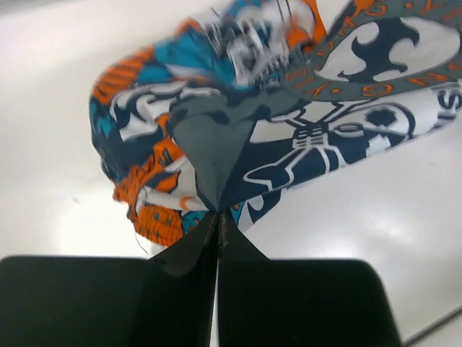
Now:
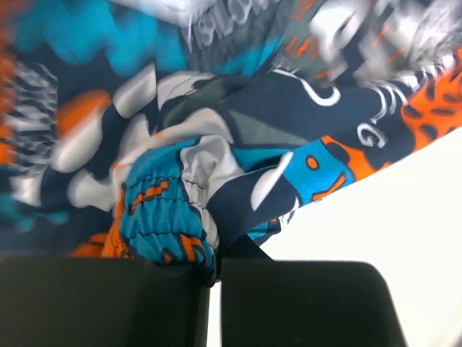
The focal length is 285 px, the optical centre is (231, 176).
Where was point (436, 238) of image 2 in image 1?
[396, 257]
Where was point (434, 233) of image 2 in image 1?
[395, 253]
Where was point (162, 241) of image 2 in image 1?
moved
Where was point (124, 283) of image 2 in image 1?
on the gripper
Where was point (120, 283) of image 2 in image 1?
on the gripper
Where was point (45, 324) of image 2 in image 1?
on the gripper
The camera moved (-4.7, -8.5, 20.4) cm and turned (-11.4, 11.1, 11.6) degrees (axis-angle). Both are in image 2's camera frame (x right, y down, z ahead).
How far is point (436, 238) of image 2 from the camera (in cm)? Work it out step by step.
Same point in image 1: (396, 257)
Lens distortion: small
With the camera's turn undone = (396, 257) rotated by (11.4, -11.1, -11.6) degrees = (332, 169)
Parallax in x = 332 - 436 = -104 px
Pixels from centre = 332 - 231 = 101 px
Depth = (focal length · move right - pixels from centre · move ahead) / parallax = (285 · (-4.7) - 101 · 20.4) / (-104) = (-1339.5 - 2060.4) / (-104) = -3399.9 / (-104) = 32.7 cm
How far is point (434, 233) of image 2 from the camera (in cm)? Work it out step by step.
Same point in image 1: (395, 253)
Lens distortion: small
With the camera's turn undone = (395, 253) rotated by (11.4, -11.1, -11.6) degrees = (331, 165)
Parallax in x = 331 - 434 = -103 px
Pixels from centre = 331 - 231 = 100 px
Depth = (focal length · move right - pixels from centre · move ahead) / parallax = (285 · (-4.7) - 100 · 20.4) / (-103) = (-1339.5 - 2040) / (-103) = -3379.5 / (-103) = 32.8 cm
